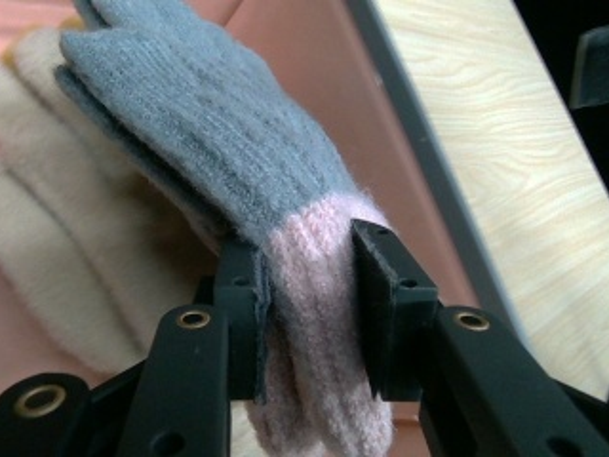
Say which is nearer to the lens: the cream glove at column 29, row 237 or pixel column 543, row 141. the cream glove at column 29, row 237
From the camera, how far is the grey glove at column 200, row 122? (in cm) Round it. roughly 8 cm
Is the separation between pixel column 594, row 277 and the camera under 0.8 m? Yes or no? yes
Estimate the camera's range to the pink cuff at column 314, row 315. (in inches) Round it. roughly 3 in
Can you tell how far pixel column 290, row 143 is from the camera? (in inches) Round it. roughly 4 in
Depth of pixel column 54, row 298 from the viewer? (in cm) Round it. roughly 14 cm
